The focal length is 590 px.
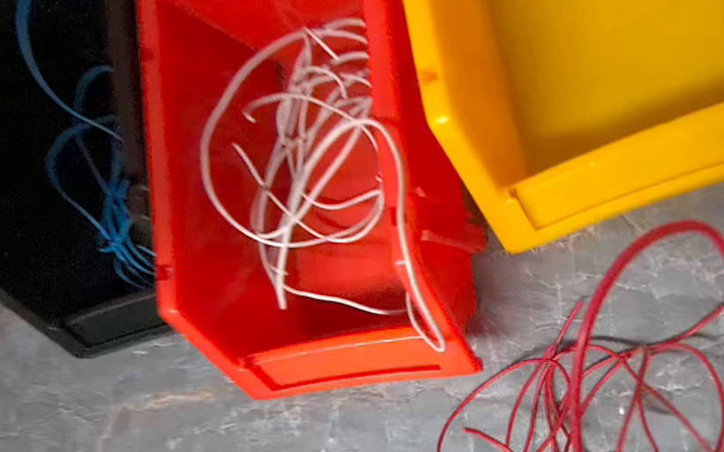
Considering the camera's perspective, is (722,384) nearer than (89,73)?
Yes

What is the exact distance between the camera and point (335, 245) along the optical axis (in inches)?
12.57

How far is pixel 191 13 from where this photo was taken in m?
0.31

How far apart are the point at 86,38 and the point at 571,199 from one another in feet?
1.01

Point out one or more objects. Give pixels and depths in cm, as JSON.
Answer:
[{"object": "red bin", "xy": [358, 367], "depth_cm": 26.6}, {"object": "empty yellow bin", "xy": [613, 12], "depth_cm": 25.4}, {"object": "black bin", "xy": [58, 321], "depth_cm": 35.9}]

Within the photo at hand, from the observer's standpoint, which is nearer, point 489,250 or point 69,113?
point 489,250

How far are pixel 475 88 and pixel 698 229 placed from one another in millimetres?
107

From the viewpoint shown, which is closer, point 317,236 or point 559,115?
point 559,115

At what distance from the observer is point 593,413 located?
0.24 m

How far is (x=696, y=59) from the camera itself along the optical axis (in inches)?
9.14

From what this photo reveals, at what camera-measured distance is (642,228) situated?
237mm

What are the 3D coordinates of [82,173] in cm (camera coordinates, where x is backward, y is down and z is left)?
(-39.7, -2.5, 15.5)

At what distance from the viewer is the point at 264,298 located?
0.30m

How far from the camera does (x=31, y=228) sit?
366 millimetres

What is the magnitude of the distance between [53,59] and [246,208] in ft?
0.58

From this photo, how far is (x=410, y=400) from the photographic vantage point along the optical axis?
288mm

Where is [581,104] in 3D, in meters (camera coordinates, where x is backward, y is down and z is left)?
(-0.257, -0.051, -0.099)

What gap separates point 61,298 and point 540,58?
28.2cm
